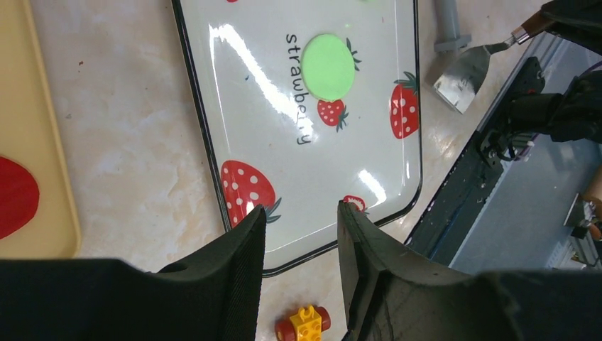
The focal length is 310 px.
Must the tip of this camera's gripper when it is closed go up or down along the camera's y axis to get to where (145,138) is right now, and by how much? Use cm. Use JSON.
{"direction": "up", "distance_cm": 4.5}

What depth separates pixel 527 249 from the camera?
2.114ft

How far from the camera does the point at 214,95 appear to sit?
0.268m

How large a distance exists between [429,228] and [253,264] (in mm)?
426

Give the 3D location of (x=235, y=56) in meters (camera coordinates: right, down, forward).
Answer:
(-0.063, -0.101, 0.270)

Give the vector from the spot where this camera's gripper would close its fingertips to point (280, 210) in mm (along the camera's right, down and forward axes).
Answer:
(-27, 23, 175)

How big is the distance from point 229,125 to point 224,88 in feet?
0.107

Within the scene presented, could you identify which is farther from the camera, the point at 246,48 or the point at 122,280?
the point at 246,48

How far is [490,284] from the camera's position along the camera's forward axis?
34mm

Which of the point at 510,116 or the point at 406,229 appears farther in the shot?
the point at 510,116

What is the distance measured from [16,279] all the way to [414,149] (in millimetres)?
415

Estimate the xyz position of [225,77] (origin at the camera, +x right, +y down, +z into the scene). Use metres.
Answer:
(-0.071, -0.081, 0.269)

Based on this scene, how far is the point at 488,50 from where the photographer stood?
1.359 feet

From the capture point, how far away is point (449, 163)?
46.4 centimetres

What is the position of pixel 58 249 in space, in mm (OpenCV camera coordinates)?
(-189, 60, 231)

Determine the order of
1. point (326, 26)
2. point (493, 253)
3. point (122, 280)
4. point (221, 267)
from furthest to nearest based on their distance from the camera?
point (493, 253), point (326, 26), point (221, 267), point (122, 280)

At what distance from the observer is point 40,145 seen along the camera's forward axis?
0.214 meters

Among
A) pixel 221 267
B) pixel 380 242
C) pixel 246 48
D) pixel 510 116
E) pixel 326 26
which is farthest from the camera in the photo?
pixel 510 116

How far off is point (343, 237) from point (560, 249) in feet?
2.855

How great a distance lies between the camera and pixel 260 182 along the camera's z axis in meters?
0.306

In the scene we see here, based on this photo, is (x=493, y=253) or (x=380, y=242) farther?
(x=493, y=253)

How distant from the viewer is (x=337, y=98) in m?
0.326

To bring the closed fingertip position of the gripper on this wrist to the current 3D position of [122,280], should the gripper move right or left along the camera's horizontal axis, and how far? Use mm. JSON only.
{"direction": "left", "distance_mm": 21}

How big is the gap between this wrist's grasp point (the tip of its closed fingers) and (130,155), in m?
0.175

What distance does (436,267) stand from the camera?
0.079 metres

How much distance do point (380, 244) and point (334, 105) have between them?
0.253m

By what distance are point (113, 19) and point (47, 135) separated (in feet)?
0.316
